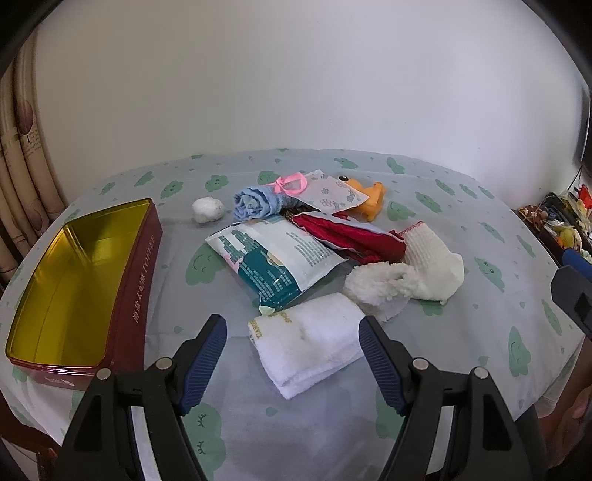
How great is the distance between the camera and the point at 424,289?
200mm

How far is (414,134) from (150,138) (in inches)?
26.34

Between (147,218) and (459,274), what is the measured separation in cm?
36.7

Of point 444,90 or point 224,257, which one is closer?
point 224,257

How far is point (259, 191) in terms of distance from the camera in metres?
0.268

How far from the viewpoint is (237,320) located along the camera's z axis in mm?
192

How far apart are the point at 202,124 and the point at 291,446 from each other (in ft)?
2.004

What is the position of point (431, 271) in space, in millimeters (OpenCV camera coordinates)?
(142, 19, 201)

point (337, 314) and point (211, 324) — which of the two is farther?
point (337, 314)

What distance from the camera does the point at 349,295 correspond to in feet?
0.627

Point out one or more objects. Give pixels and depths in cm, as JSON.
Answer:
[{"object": "folded white towel", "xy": [309, 346], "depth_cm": 15.9}, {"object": "open toffee tin", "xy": [137, 274], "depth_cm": 18.2}, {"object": "rolled blue cloth", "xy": [255, 204], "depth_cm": 26.2}, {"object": "teal-and-white wipes packet", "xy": [272, 259], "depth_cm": 20.9}, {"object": "pink ribbon", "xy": [291, 183], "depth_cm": 28.0}, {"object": "orange plush toy", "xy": [370, 200], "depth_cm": 29.4}]

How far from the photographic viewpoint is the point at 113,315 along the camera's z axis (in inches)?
4.91

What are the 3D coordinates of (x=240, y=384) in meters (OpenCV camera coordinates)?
(-0.040, 0.101, 0.150)

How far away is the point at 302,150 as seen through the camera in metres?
0.517

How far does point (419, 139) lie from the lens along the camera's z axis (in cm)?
43.0

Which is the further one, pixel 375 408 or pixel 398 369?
pixel 375 408

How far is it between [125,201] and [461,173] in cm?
81.2

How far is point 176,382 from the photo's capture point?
0.062 m
